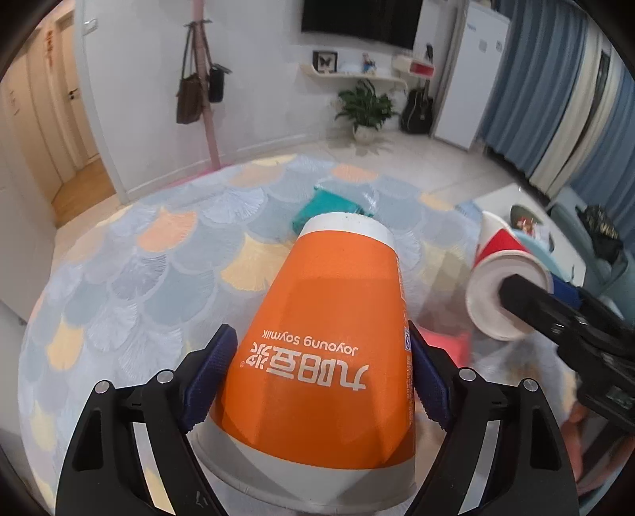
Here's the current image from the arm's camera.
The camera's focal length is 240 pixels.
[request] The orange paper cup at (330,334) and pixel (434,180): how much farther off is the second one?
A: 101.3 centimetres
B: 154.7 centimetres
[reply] B
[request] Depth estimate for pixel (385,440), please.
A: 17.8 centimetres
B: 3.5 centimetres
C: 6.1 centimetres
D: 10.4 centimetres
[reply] C
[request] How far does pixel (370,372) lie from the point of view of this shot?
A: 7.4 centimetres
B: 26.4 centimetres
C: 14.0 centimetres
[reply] A
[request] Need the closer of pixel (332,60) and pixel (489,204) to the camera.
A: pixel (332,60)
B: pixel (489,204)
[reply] B
